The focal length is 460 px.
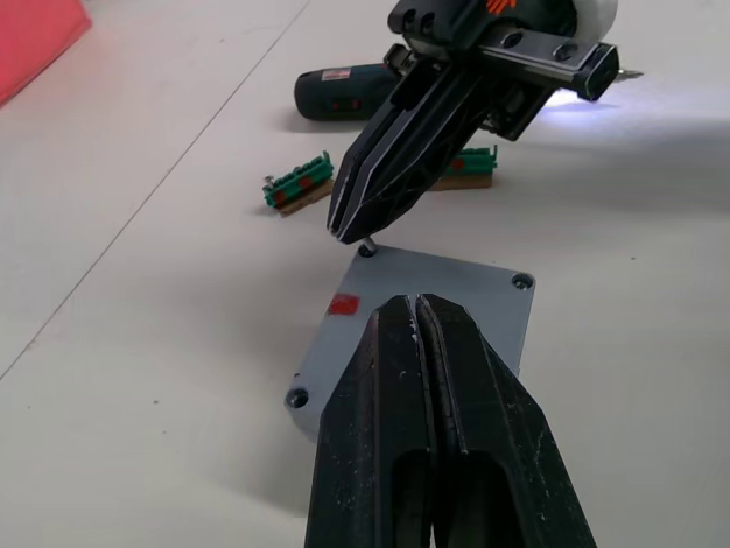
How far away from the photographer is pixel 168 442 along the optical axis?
20.5cm

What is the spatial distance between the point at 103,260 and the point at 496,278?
0.247 m

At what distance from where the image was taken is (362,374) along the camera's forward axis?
0.069m

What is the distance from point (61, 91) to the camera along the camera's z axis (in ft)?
1.450

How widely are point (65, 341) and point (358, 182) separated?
0.657 ft

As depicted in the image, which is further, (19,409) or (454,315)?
(19,409)

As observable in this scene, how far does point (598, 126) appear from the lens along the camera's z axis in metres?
0.294

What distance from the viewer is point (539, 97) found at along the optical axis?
0.161 metres

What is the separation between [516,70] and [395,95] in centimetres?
4.5

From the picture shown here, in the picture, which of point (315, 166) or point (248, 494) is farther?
point (315, 166)

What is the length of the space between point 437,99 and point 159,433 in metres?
0.186

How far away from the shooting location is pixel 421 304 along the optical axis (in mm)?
84

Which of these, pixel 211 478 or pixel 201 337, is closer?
pixel 211 478

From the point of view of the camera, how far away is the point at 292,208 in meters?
0.284

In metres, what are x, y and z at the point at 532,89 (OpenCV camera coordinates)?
(0.059, -0.065, 0.159)

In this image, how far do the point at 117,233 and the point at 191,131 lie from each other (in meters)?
0.108

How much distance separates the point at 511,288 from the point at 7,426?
249 mm

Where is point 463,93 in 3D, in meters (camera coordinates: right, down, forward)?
(0.033, -0.061, 0.154)

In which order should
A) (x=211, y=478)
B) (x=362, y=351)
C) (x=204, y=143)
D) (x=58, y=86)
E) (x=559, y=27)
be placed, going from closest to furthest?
(x=362, y=351), (x=559, y=27), (x=211, y=478), (x=204, y=143), (x=58, y=86)

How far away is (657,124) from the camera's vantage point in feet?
0.946

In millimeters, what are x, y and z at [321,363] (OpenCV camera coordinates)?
(-14, 29, 148)

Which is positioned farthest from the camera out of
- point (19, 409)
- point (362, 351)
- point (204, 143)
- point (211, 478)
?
point (204, 143)

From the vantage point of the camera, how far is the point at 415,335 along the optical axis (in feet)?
0.248
